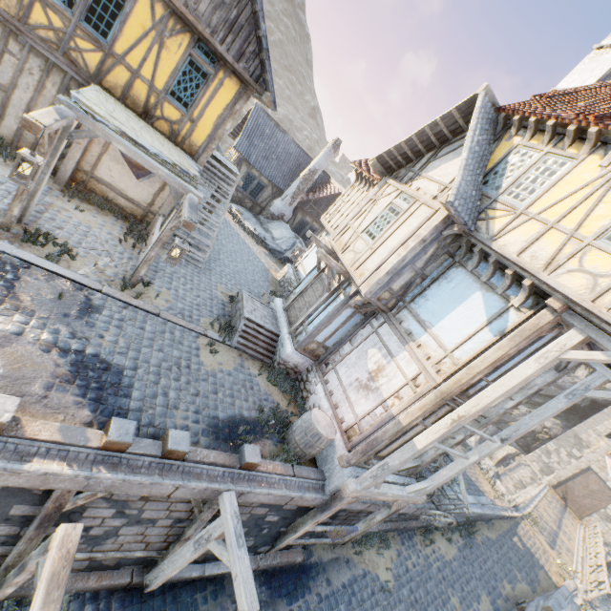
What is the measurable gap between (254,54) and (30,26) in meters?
5.40

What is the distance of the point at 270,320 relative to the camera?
36.3 ft

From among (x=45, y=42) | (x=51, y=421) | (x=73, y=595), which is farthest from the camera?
(x=45, y=42)

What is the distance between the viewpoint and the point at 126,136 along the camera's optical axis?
707 cm

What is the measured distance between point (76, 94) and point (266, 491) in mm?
9548

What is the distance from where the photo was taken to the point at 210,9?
7.88m

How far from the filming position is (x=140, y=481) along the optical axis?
5023 millimetres

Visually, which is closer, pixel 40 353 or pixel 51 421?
pixel 51 421

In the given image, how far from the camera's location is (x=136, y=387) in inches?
246

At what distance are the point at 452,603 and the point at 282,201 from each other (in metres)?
22.3

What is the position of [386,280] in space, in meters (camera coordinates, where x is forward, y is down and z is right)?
(8.57, -0.71, 2.26)

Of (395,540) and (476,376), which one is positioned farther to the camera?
(395,540)

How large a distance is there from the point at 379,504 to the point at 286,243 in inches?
622

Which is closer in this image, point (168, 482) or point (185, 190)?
point (168, 482)

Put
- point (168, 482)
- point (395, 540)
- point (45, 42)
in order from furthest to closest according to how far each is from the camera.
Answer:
point (395, 540) > point (45, 42) > point (168, 482)

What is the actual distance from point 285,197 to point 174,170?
580 inches

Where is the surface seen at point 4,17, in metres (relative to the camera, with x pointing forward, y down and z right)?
(7.23, -6.81, -7.12)

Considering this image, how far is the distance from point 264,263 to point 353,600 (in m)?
14.5

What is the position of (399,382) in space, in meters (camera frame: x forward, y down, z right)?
(7.98, 2.01, 2.46)

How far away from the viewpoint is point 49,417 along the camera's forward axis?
4805 mm

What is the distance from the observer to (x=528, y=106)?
794cm

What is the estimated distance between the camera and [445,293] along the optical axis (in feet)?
26.7

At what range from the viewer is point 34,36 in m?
7.53
